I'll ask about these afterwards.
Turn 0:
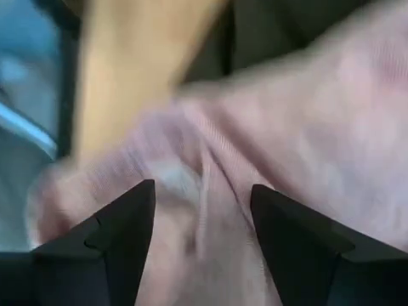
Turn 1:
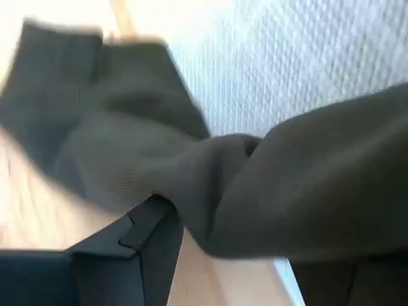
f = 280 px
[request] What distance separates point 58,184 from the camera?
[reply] I'd estimate 0.143 metres.
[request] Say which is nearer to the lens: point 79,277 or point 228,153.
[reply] Point 79,277 is closer.
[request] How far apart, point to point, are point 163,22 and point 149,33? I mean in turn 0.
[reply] About 0.015 metres.
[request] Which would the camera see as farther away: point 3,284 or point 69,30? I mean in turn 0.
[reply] The farther one is point 69,30.
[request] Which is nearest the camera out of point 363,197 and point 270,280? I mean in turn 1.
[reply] Point 363,197, by the look of it.
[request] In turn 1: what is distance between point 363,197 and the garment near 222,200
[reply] Approximately 0.041 metres.
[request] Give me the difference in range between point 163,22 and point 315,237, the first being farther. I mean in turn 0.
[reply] Estimated 0.153 metres.
